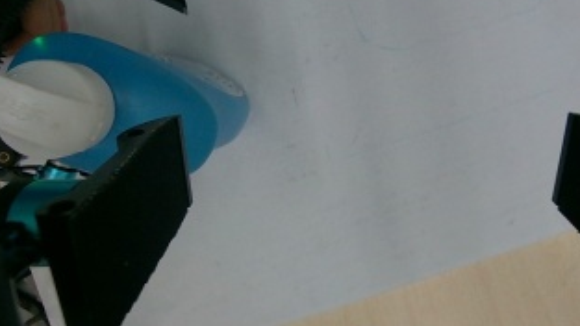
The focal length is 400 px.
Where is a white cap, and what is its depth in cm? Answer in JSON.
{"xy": [45, 102], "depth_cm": 12.9}
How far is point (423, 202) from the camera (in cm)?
34.1
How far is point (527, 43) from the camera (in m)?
0.342
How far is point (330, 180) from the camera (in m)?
0.333
